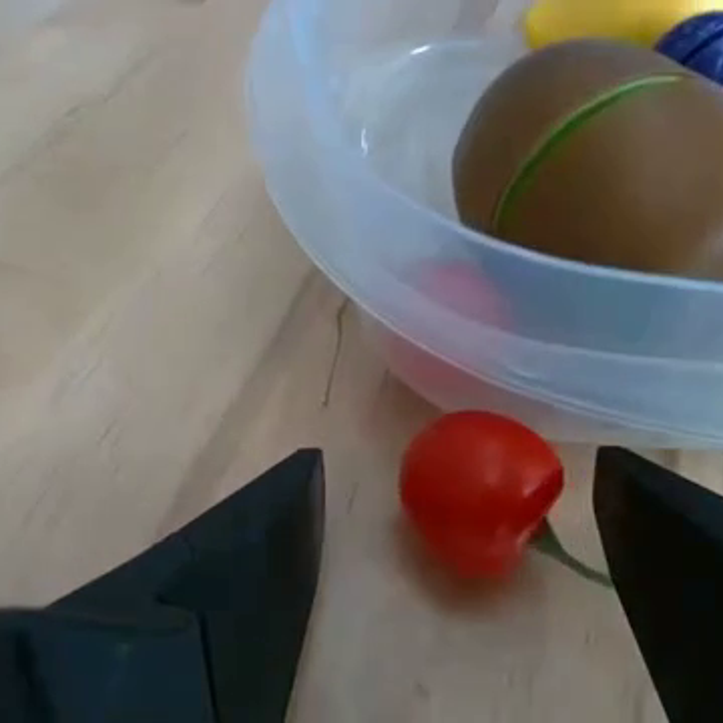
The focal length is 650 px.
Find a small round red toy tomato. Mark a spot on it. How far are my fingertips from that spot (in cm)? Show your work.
Where the fingertips would meet: at (469, 474), depth ~ 10.9 cm
Small round red toy tomato: at (483, 489), depth ~ 9.9 cm
Ahead = object depth - fingertip depth = 9.9 - 10.9 = -1.0 cm
Right of the fingertips ~ 0.1 cm
Down from the fingertips ~ 0.1 cm
Total distance = sqrt(ahead**2 + right**2 + down**2) = sqrt((-1.0)**2 + 0.1**2 + 0.1**2) = 1.0 cm
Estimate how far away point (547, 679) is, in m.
0.098
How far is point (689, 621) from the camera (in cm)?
7.7
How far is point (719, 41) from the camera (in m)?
0.138
